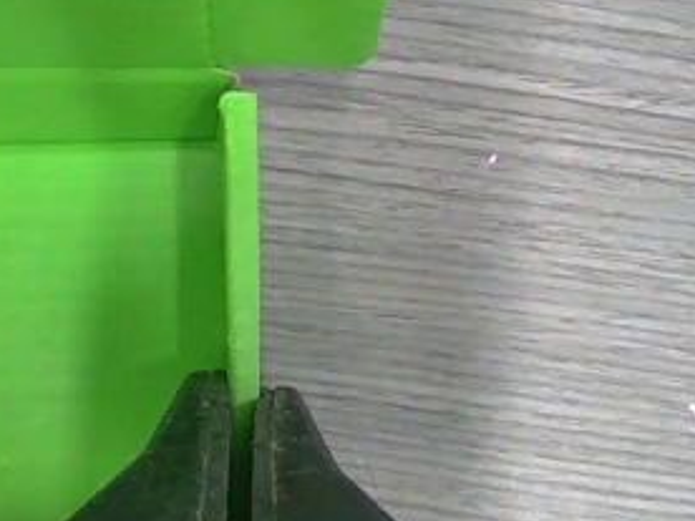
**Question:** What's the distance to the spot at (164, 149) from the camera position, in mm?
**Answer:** 157

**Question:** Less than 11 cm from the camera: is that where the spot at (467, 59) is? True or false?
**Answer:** false

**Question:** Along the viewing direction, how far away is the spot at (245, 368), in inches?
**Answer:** 5.1

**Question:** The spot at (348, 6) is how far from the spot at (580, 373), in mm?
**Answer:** 77

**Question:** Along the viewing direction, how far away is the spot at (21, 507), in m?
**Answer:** 0.151

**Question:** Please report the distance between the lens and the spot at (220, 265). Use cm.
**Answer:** 15.6

